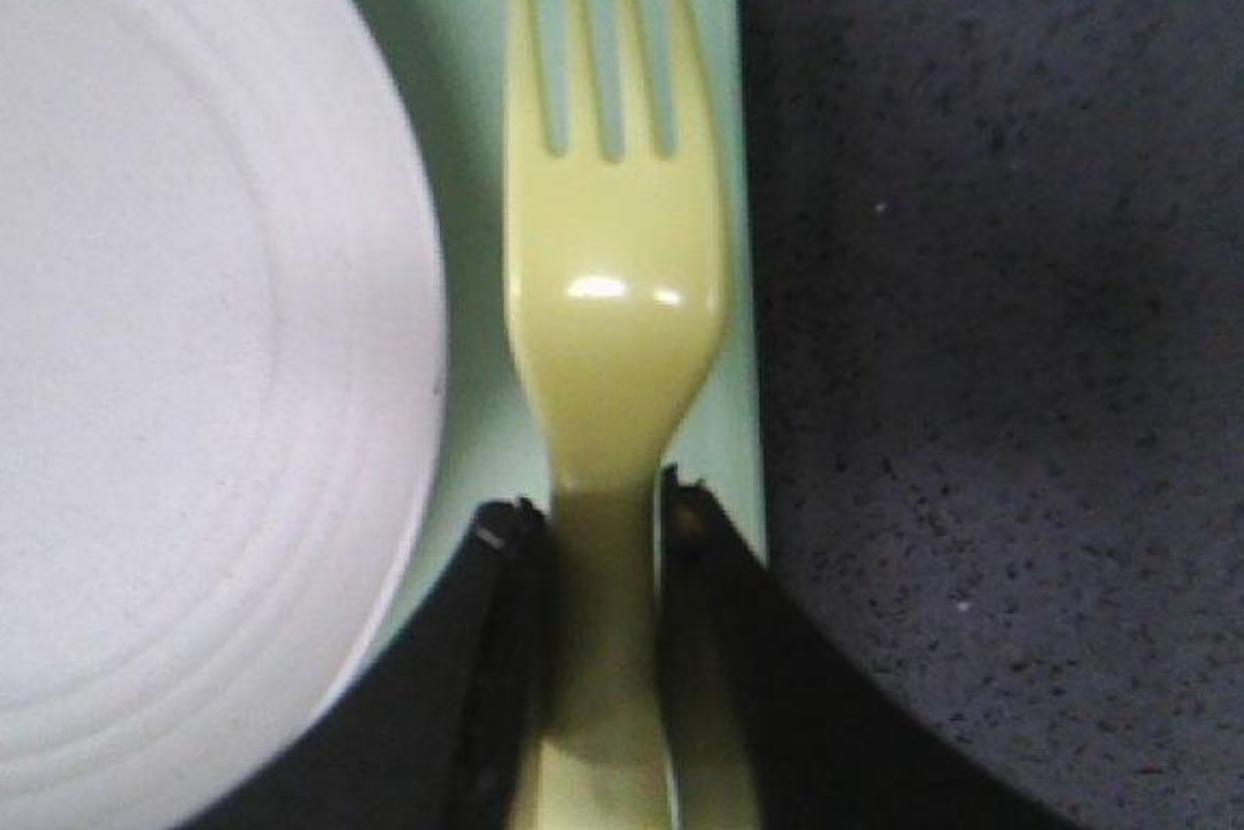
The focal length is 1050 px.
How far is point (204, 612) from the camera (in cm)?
21.1
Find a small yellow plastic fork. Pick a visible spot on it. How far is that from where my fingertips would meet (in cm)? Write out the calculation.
Where the fingertips would meet: at (605, 580), depth ≈ 11.7 cm
Small yellow plastic fork: at (616, 239), depth ≈ 11.1 cm
Ahead = object depth - fingertip depth = 11.1 - 11.7 = -0.6 cm
Right of the fingertips ≈ 0.1 cm
Down from the fingertips ≈ -3.7 cm
Distance = √(ahead² + right² + down²) = √((-0.6)² + 0.1² + (-3.7)²) = 3.7 cm
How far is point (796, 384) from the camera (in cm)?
20.6
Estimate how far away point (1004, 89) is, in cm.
20.2
